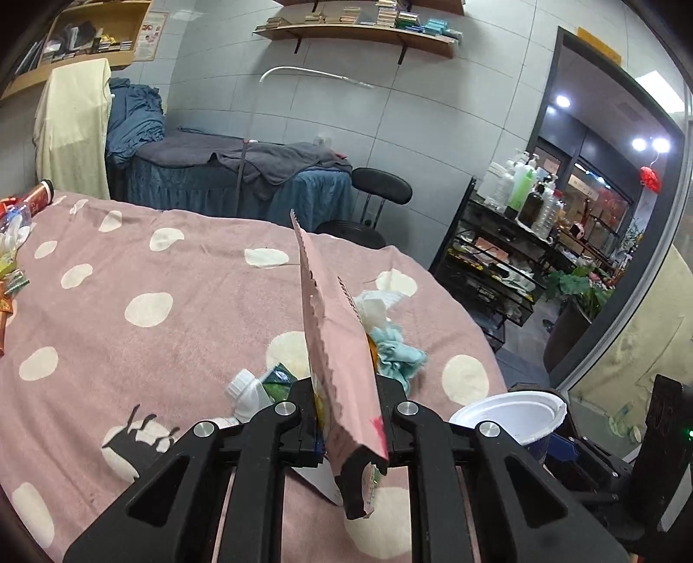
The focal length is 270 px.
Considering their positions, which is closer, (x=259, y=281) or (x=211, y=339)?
(x=211, y=339)

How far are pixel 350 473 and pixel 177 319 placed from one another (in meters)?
0.272

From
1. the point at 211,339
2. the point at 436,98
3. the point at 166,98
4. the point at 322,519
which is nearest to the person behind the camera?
the point at 322,519

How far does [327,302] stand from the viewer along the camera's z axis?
0.091m

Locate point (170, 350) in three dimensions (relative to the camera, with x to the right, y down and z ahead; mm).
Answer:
(-178, 60, 220)

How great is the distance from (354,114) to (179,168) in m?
0.926

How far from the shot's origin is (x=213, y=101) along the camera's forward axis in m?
1.494

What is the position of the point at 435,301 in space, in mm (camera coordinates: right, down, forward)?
(127, 16, 372)

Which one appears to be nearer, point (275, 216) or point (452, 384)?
point (452, 384)

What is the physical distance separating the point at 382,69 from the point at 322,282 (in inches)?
58.14

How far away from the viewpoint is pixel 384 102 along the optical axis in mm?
1103

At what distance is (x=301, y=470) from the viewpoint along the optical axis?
0.525 feet

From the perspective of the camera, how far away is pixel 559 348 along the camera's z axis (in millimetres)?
1548

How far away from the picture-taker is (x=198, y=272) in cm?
32.4

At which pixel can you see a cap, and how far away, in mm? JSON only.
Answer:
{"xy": [242, 389], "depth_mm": 169}

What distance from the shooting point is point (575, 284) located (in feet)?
4.864

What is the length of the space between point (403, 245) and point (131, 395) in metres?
1.381

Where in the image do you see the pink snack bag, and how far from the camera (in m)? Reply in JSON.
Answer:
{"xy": [341, 346], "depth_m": 0.081}

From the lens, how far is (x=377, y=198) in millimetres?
1298
